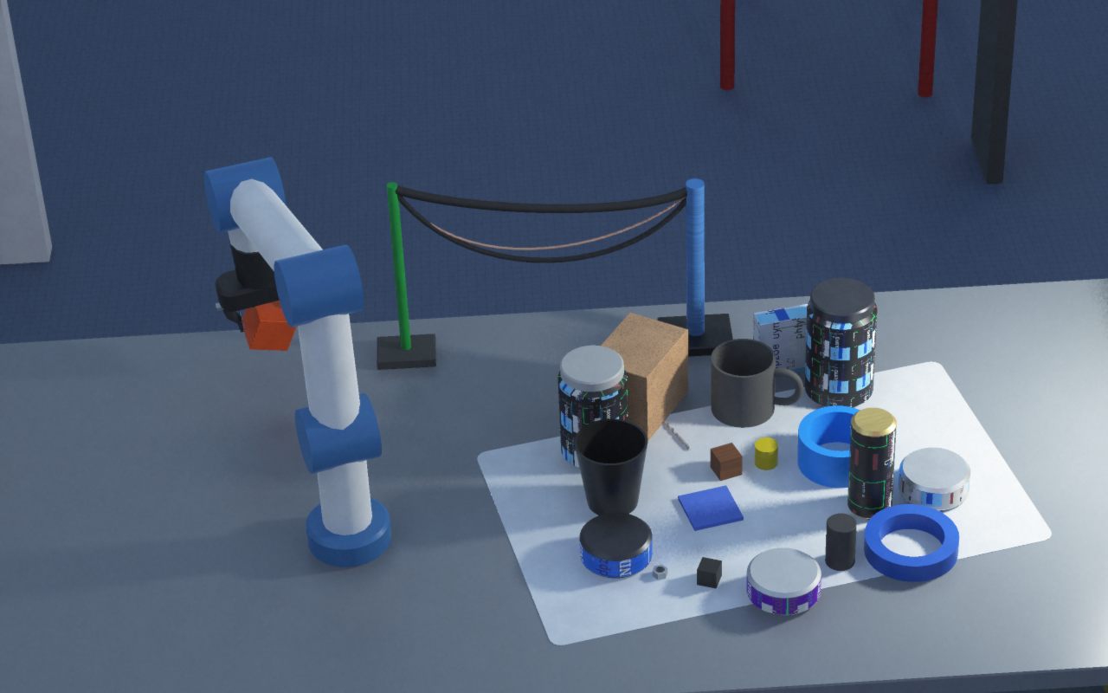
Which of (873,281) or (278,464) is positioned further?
(873,281)

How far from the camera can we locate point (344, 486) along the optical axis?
301.2 centimetres

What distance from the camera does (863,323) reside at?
3.189 meters

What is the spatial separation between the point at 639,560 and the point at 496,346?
1.591 ft

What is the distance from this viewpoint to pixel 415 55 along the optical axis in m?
5.185

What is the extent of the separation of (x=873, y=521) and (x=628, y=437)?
0.308 meters

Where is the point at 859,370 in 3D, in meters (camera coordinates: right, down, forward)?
(0.379, 0.030, 3.228)

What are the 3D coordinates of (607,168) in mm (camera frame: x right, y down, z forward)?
(99, -330, 4830)

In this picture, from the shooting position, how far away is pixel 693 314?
335.5cm

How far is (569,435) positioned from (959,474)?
0.471 meters

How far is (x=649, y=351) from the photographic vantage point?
126.43 inches

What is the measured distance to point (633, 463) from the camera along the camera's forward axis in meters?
3.060

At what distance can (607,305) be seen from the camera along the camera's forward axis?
4.486 meters

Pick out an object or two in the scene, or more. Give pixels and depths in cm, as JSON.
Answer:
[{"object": "cylinder", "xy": [840, 541], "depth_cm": 299.8}]

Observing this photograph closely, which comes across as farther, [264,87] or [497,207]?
[264,87]

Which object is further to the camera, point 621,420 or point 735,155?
point 735,155

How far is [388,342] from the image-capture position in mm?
3388

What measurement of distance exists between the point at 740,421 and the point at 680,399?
3.60 inches
